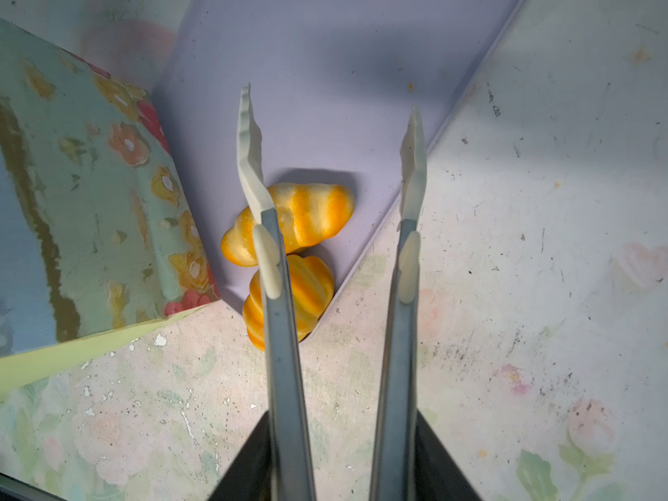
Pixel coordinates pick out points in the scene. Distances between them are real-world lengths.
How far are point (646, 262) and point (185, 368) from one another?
0.43 meters

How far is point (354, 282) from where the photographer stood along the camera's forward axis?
267 millimetres

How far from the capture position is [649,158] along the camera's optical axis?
213mm

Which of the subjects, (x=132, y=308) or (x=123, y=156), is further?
(x=123, y=156)

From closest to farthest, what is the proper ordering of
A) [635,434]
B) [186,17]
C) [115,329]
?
[115,329] → [635,434] → [186,17]

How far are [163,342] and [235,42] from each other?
0.999 feet

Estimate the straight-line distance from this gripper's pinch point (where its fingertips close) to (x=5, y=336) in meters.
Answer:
0.18

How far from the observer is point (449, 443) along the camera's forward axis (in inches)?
9.82

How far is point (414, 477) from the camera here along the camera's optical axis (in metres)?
0.07

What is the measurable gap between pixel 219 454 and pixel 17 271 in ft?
0.83

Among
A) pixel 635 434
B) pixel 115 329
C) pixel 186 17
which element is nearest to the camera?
pixel 115 329

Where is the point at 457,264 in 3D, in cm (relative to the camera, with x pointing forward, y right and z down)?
(24.6, 10.9, 1.2)

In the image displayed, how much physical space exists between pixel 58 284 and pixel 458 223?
28.6cm

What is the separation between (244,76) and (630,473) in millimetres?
469

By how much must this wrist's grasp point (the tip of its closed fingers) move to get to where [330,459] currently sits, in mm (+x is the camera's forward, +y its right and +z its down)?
(183, -4, 142)

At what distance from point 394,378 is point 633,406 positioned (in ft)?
0.92

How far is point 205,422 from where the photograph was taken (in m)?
0.31

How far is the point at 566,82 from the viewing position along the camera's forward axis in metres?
0.23

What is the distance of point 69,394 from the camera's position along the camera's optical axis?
1.157 ft

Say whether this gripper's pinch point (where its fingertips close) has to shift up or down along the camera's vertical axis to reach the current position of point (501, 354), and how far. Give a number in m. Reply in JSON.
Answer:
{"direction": "down", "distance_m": 0.030}

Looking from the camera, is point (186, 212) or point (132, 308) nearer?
point (132, 308)

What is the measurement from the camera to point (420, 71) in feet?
0.81

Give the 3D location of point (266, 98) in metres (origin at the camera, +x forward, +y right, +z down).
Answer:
(0.279, -0.065, -0.137)

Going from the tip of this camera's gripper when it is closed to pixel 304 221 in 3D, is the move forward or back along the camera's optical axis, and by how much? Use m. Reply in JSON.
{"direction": "forward", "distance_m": 0.148}

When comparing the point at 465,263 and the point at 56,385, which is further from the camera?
the point at 56,385

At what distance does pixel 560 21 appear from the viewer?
0.23 meters

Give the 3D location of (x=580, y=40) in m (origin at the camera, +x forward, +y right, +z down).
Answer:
(0.223, 0.192, -0.153)
